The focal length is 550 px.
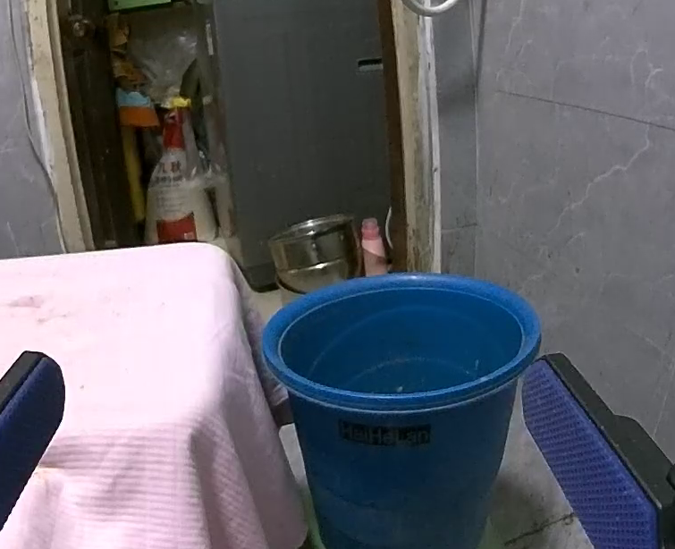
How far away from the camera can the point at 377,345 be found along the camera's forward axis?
2.185 ft

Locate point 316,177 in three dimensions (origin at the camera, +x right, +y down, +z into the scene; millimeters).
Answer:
(-56, -255, 1434)

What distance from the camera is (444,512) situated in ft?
1.609

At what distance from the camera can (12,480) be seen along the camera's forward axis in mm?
81

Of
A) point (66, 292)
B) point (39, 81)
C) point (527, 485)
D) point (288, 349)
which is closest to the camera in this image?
point (66, 292)

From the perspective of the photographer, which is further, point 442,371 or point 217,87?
point 217,87

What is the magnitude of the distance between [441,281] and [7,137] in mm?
797

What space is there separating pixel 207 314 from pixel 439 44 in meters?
0.805

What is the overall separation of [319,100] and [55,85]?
69.7 cm

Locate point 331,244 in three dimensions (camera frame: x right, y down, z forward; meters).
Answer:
(-0.014, -0.069, 1.263)

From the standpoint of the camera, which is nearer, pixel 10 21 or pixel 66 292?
pixel 66 292

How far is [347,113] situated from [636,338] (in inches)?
37.44

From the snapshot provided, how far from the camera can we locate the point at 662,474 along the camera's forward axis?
7.4cm

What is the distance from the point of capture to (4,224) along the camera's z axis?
913 mm

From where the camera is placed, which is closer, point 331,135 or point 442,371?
point 442,371

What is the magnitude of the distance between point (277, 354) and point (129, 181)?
1480mm

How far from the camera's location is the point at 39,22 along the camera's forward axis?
801 millimetres

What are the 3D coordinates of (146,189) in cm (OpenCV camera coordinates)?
(-68.7, -29.8, 187.7)

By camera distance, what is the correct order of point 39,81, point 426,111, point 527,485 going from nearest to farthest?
point 527,485
point 39,81
point 426,111

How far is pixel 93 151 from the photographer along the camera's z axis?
1.621m

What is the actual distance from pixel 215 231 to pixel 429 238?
3.318ft

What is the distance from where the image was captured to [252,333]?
54.1 cm

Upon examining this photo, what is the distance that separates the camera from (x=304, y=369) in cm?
61.1
